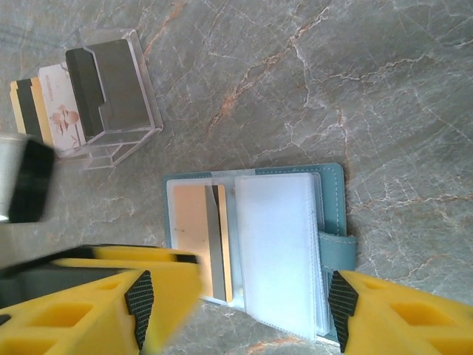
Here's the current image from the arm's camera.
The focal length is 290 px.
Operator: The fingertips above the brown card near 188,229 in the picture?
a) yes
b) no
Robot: b)
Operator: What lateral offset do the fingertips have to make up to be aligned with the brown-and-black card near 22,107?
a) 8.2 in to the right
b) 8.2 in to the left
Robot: b)
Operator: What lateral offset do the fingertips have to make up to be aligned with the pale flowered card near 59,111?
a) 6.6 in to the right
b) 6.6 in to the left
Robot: b)
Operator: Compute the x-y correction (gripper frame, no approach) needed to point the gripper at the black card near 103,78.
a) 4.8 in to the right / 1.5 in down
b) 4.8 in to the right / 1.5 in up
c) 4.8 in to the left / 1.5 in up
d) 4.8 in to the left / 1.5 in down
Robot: c)
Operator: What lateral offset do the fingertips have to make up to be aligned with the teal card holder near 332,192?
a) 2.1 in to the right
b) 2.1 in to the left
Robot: a)
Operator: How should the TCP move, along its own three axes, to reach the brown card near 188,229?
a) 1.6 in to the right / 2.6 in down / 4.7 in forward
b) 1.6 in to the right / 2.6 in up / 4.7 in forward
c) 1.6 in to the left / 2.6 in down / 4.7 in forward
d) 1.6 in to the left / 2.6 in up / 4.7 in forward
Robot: c)
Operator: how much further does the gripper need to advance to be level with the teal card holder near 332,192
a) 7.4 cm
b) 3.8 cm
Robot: a)
